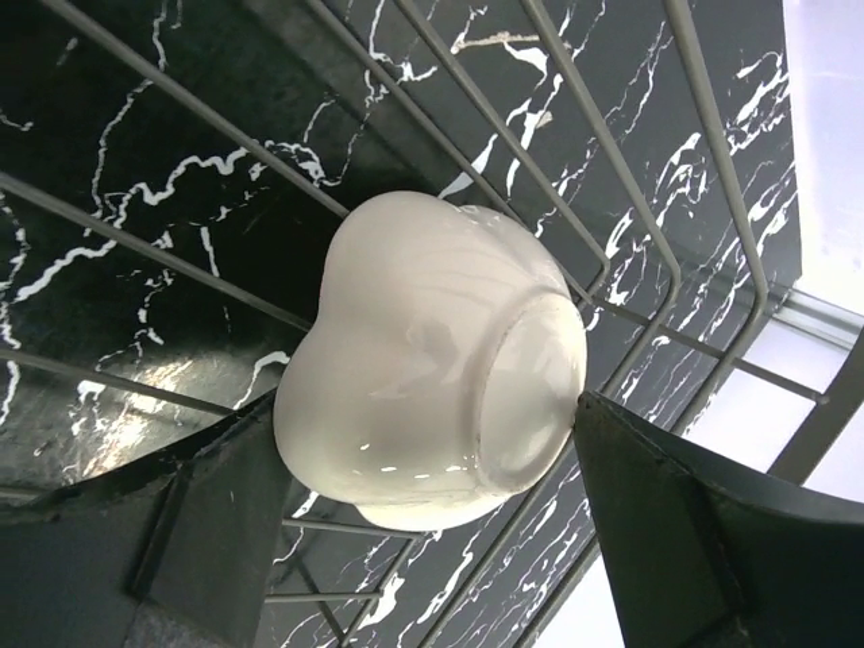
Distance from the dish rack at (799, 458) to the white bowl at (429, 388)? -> approx. 13 cm
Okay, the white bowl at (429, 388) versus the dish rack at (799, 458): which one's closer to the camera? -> the white bowl
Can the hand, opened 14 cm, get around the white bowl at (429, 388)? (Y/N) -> Y
